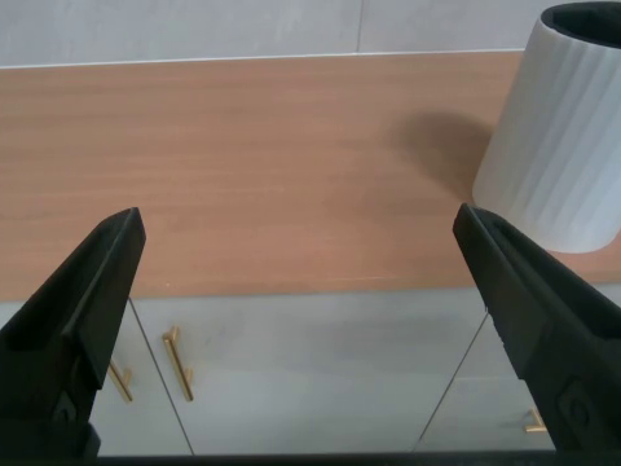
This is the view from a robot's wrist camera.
lens-to-holder at column 582, row 130 distance - 15 inches
the point at column 448, row 181 depth estimate - 20 inches
depth of the point at column 36, row 60 - 31 inches
the point at column 142, row 386 distance from lens - 21 inches
farther from viewpoint the point at column 232, row 408 vs the point at column 171, row 61 - the point at column 171, row 61
